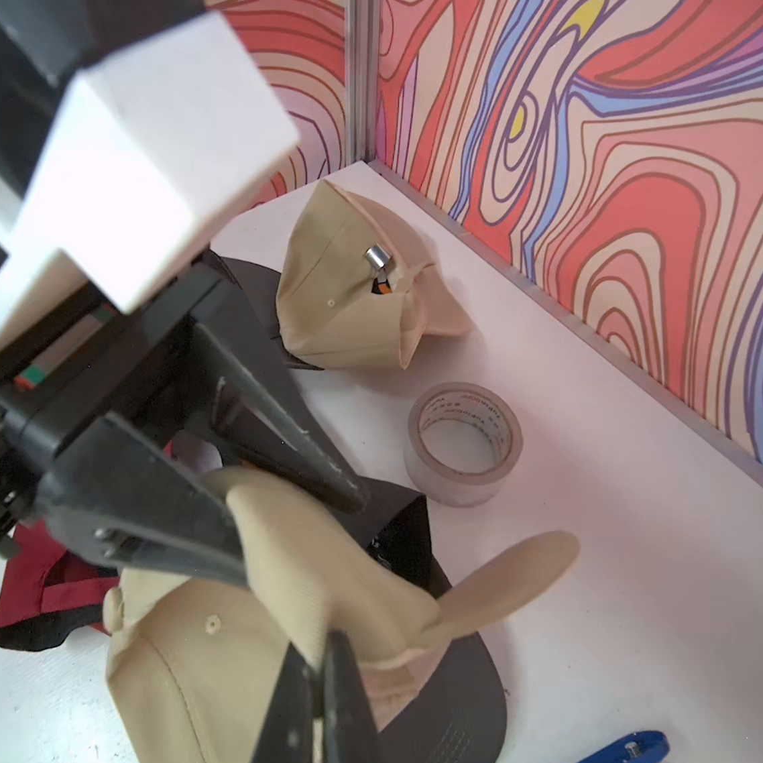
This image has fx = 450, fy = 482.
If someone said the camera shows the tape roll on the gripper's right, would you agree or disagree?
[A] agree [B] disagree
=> A
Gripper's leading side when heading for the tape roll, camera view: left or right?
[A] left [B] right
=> B
